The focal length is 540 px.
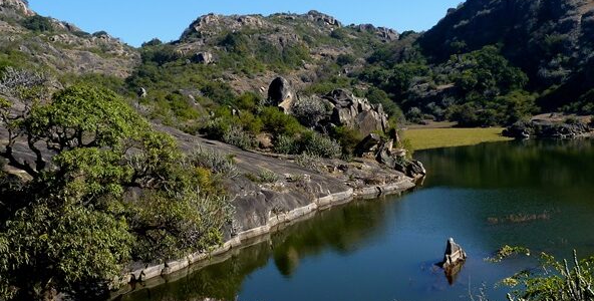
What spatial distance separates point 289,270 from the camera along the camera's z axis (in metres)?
34.3

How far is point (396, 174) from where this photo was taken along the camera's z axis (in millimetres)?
65148

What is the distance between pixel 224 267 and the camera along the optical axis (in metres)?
34.9

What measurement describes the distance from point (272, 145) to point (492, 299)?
46.4 meters

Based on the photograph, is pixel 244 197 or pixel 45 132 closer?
pixel 45 132

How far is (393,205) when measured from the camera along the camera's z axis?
52731mm

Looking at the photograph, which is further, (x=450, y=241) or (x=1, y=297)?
(x=450, y=241)

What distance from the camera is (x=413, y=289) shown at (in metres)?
28.6

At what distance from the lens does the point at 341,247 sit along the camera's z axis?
38862mm

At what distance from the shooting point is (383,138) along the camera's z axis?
72.6 meters

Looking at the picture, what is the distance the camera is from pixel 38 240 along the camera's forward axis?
74.5 feet

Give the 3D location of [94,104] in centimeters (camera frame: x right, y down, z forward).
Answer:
(-901, -206, 2512)

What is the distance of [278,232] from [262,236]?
6.07 ft

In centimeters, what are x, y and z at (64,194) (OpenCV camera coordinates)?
(-997, 187, 2443)

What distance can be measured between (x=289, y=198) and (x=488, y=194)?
21.3m

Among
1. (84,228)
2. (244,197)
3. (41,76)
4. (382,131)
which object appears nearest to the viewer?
(84,228)

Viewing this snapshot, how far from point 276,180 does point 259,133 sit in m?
23.3

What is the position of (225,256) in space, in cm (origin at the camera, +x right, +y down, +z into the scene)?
(-473, 705, 3698)

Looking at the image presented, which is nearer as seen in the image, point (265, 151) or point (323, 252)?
point (323, 252)

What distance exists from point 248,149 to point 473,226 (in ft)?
98.9

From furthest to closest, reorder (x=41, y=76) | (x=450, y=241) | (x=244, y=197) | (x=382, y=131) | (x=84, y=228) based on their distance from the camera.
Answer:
(x=382, y=131) > (x=41, y=76) > (x=244, y=197) > (x=450, y=241) > (x=84, y=228)

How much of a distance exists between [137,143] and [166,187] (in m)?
10.3

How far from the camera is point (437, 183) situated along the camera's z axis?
6434cm
